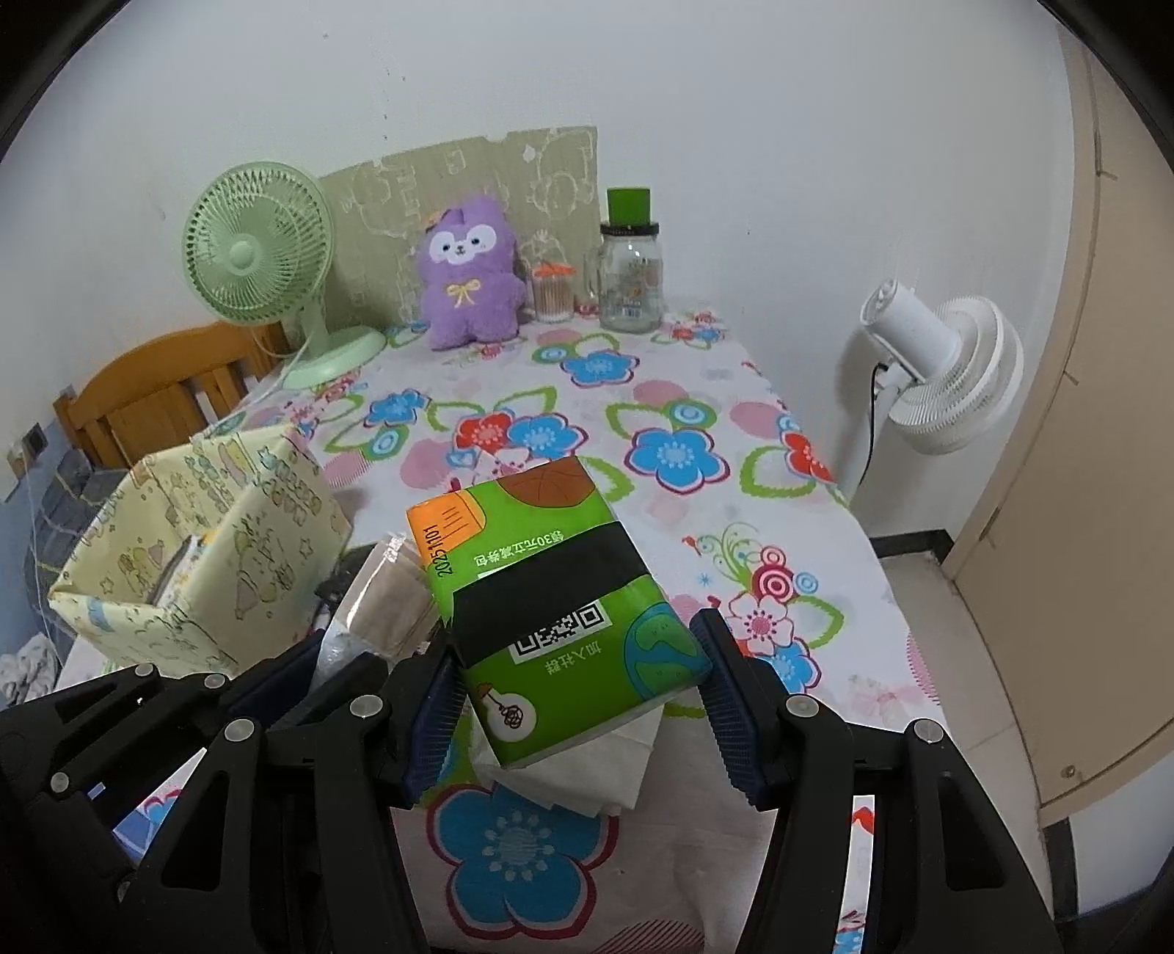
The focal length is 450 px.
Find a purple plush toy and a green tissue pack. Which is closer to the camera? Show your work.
Purple plush toy: pixel (475, 296), depth ≈ 51.6 cm
Green tissue pack: pixel (564, 634), depth ≈ 9.7 cm
Compare the depths: 9.7 < 51.6
Answer: green tissue pack
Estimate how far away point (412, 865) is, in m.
0.146
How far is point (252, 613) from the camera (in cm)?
18.6
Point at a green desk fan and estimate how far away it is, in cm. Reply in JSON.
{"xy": [258, 233], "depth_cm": 34.2}
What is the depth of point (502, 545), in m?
0.109
